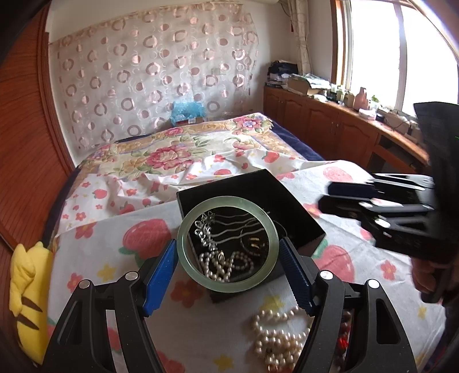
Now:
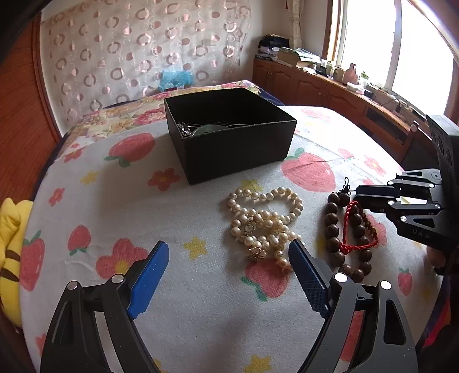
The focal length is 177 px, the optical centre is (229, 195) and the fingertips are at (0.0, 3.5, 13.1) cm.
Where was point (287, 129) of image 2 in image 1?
[315, 244]
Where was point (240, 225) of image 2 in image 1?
[262, 346]
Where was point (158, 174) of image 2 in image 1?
[180, 285]
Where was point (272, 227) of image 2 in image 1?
[290, 347]
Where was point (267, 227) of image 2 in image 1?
[285, 347]
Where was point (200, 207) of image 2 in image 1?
[226, 328]
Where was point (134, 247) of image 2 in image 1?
[169, 359]
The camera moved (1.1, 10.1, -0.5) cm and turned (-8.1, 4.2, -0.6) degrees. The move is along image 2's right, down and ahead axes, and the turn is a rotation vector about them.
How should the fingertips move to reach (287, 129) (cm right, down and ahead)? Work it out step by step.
Match in image 1: (315, 244)
Lens distortion: too large to triangulate
Estimated depth ≈ 17.7 cm
Right of the camera ≈ 6.4 cm
Down from the camera ≈ -7.2 cm
From the fingertips = (right, down, depth) - fingertips = (6.4, -7.2, 17.7) - (0.0, 3.5, 13.1) = (6.4, -10.7, 4.6) cm
Would closing now pinch that exact spot? no
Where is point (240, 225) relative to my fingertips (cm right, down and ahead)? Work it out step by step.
Match in image 1: (262, 346)
Lens distortion: too large to triangulate
Estimated depth ≈ 14.9 cm
Right of the camera = (x - centre x) * depth / focal length = (240 - 229) * 14.9 / 177 = 0.9 cm
Down from the camera = (y - centre y) * depth / focal length = (225 - 195) * 14.9 / 177 = 2.5 cm
From the fingertips = (right, down, depth) - fingertips = (0.9, 2.5, 14.9) - (0.0, 3.5, 13.1) = (0.9, -1.0, 1.8) cm
Would closing now pinch that exact spot? no
